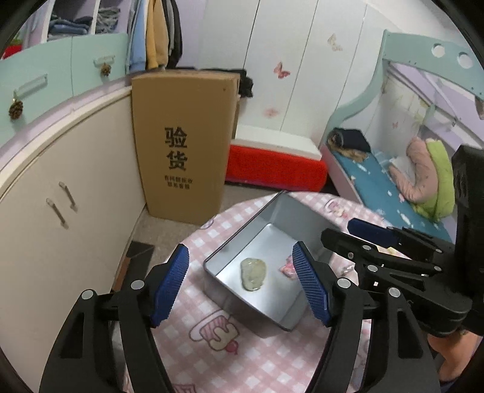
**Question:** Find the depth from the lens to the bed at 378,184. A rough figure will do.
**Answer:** 42 in

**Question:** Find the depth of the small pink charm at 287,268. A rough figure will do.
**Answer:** 9 in

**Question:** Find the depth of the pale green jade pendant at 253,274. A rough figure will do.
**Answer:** 8 in

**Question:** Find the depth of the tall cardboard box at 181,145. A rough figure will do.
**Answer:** 31 in

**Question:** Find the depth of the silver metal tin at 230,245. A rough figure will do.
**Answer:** 7 in

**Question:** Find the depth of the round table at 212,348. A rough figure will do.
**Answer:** 6 in

